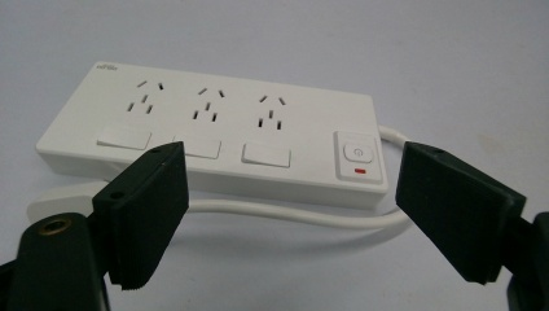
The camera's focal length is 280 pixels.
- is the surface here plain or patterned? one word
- Plain
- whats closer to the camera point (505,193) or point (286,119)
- point (505,193)
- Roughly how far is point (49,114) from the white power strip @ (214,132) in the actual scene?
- ~13.4 cm
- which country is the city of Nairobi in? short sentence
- Nairobi is in Kenya.
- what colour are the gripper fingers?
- Black or very dark
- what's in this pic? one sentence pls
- A white power strip with three outlet groups, switches and a cord lies on a pale surface between two black gripper fingers.
